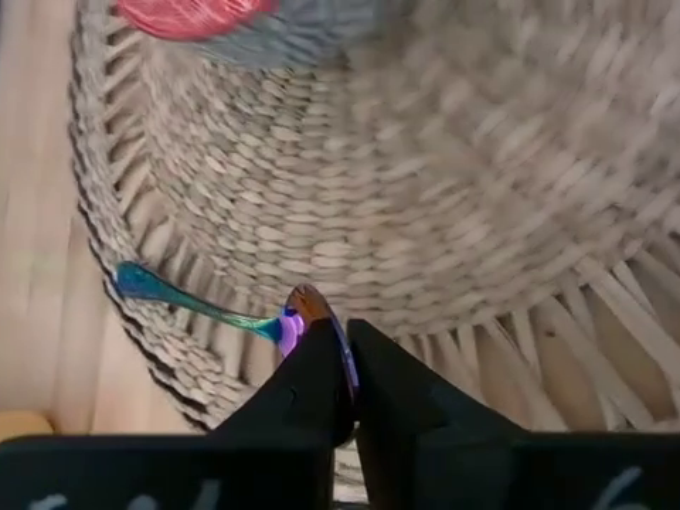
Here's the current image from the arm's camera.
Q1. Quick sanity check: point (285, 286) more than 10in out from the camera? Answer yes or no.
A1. no

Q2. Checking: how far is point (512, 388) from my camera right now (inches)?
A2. roughly 4.9in

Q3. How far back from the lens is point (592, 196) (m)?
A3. roughly 0.120m

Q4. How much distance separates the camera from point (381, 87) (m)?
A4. roughly 0.148m

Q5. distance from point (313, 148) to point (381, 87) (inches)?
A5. roughly 1.2in

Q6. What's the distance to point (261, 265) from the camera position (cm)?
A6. roughly 16.8cm

